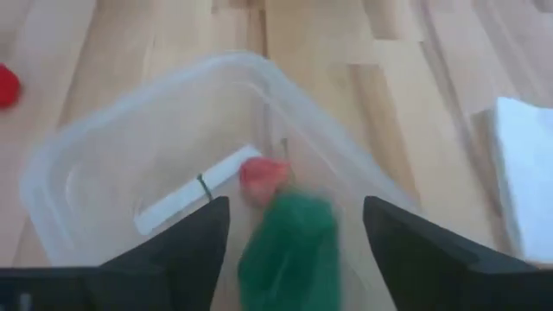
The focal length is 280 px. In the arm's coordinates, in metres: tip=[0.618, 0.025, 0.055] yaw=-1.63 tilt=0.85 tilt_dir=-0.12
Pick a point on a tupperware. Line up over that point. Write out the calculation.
Tupperware: at (113, 164)
Spot straight below the gripper: (297, 211)
Gap right in the picture: about -0.105 m
Gap up in the picture: about 0.041 m
Picture right, in the arm's axes = (cos(yaw), sin(yaw)) = (cos(-1.63), sin(-1.63)) = (-0.059, -0.998)
Picture up, in the arm's axes = (-sin(yaw), cos(yaw)) = (0.998, -0.059)
Move = gap right * picture right + gap up * picture up = -0.105 * (-0.059, -0.998) + 0.041 * (0.998, -0.059) = (0.047, 0.102) m
Goal = tip + move = (0.618, 0.025) + (0.047, 0.102) = (0.665, 0.127) m
Length of the move = sqrt(0.047^2 + 0.102^2) = 0.112 m
Lined up before moving (within 0.02 m)? 0.112 >= 0.02, so no
